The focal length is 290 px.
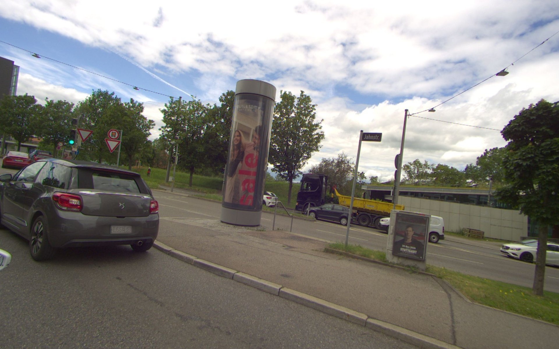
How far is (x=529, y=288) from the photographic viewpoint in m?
10.5

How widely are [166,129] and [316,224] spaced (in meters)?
21.9

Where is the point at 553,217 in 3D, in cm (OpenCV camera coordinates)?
(874, 109, 919)

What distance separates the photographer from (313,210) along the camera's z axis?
75.3 feet

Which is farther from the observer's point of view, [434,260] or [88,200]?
[434,260]

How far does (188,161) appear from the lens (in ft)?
111

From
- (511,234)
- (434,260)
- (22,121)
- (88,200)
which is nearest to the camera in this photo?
(88,200)

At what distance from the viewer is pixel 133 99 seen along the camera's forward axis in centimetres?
3939

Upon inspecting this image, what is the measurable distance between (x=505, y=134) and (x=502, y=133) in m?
0.11

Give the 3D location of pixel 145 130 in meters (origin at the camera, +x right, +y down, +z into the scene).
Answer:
(-18.16, -6.74, 38.49)

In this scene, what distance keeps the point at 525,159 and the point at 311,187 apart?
59.0ft

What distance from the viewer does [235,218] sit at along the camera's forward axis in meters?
9.64

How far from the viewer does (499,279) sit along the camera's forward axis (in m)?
12.1

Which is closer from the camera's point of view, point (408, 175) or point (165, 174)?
point (165, 174)

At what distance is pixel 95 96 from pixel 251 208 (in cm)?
5552

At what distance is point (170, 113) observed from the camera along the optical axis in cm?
3373

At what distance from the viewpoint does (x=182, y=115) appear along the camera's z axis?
3272 cm

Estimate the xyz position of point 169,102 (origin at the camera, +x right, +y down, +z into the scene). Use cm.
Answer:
(-1307, -910, 3385)

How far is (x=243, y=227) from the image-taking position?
9600mm

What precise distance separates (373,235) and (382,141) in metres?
13.5

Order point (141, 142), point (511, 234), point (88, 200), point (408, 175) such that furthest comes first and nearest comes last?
point (408, 175) → point (141, 142) → point (511, 234) → point (88, 200)

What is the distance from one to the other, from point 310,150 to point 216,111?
14693mm

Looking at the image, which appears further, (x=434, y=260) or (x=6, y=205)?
(x=434, y=260)
